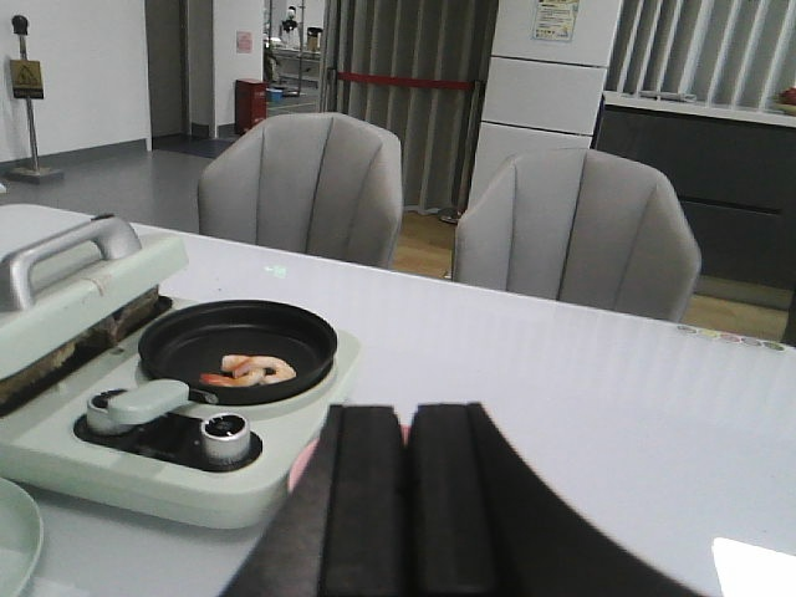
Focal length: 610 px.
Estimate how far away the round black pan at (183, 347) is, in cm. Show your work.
Actual span: about 15.8 cm
Edges: (139, 352), (333, 352)
Apparent span = 333 - 139 = 194 px
Depth = focal length * actual span / apparent span = 610 * 15.8 / 194 = 49.7 cm
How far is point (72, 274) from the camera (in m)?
0.49
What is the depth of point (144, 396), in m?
0.40
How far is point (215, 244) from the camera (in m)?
0.98
